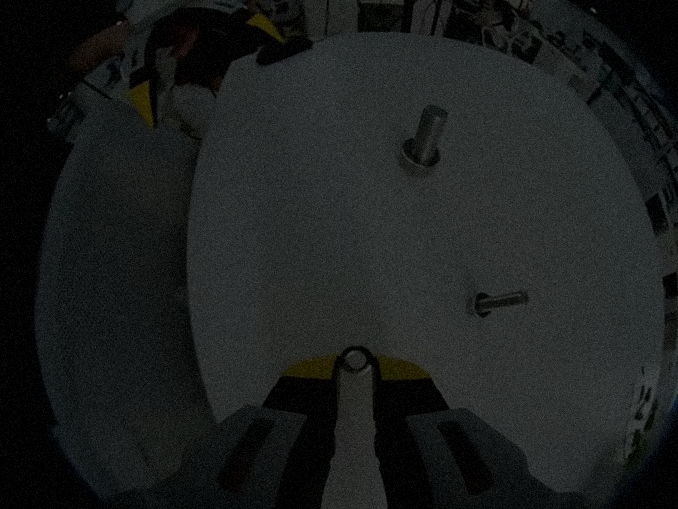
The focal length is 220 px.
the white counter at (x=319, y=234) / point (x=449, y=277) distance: 10.2 centimeters
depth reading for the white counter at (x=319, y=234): 16.7 centimeters
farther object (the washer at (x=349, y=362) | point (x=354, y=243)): Point (x=354, y=243)
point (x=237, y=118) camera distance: 21.3 centimeters
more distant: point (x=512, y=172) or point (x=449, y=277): Point (x=512, y=172)
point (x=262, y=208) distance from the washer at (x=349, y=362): 13.6 centimeters
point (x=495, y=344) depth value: 13.9 centimeters
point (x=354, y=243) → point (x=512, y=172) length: 18.9 centimeters
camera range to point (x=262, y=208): 17.5 centimeters
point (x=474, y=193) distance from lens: 17.2 centimeters
